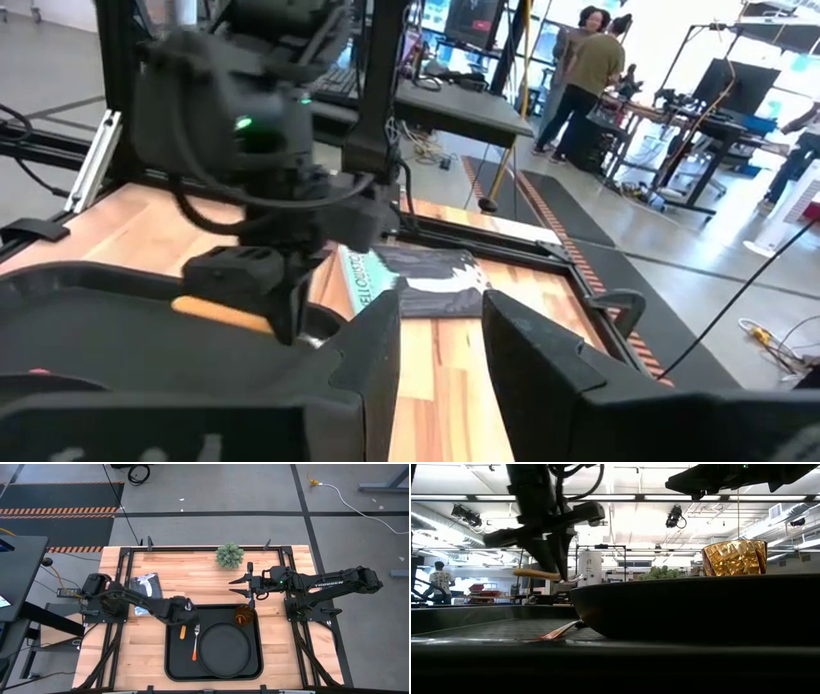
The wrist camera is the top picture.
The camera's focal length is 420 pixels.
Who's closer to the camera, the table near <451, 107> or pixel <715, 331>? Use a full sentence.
Between the table near <451, 107> and pixel <715, 331>, the one that comes first in depth is the table near <451, 107>.
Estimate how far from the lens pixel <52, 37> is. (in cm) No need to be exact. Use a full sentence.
Pixel <52, 37> appears at a camera distance of 398 cm.
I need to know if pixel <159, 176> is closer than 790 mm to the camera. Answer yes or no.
Yes
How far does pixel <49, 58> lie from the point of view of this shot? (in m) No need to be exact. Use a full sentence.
In camera coordinates, pixel <49, 58> has a depth of 3.47 m.
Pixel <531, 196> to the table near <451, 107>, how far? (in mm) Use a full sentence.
The direct distance between pixel <531, 196> and the table near <451, 107> works out to 2575 mm.
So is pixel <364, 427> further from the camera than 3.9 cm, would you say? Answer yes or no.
Yes
